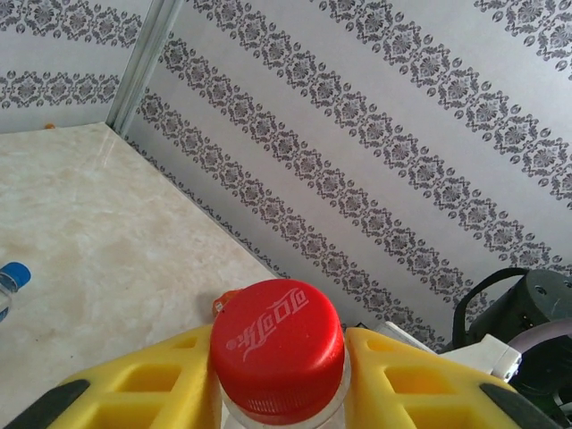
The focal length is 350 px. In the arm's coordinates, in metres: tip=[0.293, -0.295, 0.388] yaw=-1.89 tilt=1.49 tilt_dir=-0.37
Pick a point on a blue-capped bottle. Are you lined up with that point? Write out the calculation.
Blue-capped bottle: pixel (14, 274)
Where the gripper would land, going straight down: (283, 345)
Error right in the picture ≈ -0.154 m
Error up in the picture ≈ 0.240 m
Picture right, in the arm's axes = (cos(yaw), sin(yaw)) = (cos(-1.89), sin(-1.89)) = (-0.314, -0.949)
Picture up, in the arm's axes = (-sin(yaw), cos(yaw)) = (0.949, -0.314)
Move = error right * picture right + error up * picture up = -0.154 * (-0.314, -0.949) + 0.240 * (0.949, -0.314) = (0.276, 0.071) m
New position = tip + move = (0.293, -0.295) + (0.276, 0.071) = (0.569, -0.224) m
Length of the move = sqrt(0.276^2 + 0.071^2) = 0.285 m
Lined up (within 0.02 m)? 0.285 >= 0.02, so no
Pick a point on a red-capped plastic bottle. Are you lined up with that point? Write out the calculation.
Red-capped plastic bottle: pixel (281, 361)
Where the gripper would land, going straight down: (283, 345)
Error right in the picture ≈ -0.009 m
Error up in the picture ≈ -0.017 m
Picture right, in the arm's axes = (cos(yaw), sin(yaw)) = (cos(-1.89), sin(-1.89)) = (-0.314, -0.949)
Picture up, in the arm's axes = (-sin(yaw), cos(yaw)) = (0.949, -0.314)
Move = error right * picture right + error up * picture up = -0.009 * (-0.314, -0.949) + (-0.017) * (0.949, -0.314) = (-0.013, 0.014) m
New position = tip + move = (0.293, -0.295) + (-0.013, 0.014) = (0.280, -0.281) m
Length of the move = sqrt((-0.013)^2 + 0.014^2) = 0.019 m
Lined up (within 0.02 m)? 0.019 < 0.02, so yes
